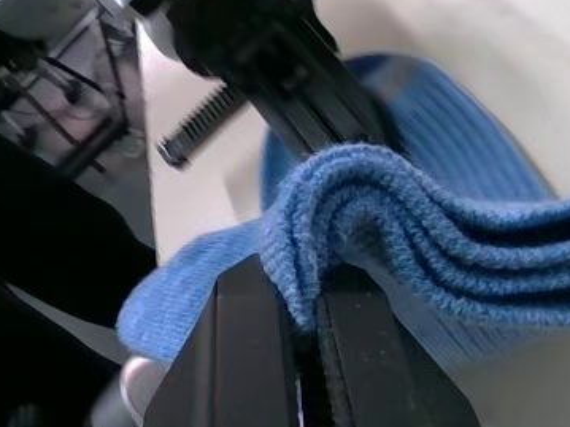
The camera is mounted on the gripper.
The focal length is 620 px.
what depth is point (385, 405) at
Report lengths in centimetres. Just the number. 6.3
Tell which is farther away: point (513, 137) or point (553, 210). point (513, 137)
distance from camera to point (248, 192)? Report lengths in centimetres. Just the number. 25.3
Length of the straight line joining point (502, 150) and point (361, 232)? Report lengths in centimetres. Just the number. 11.0
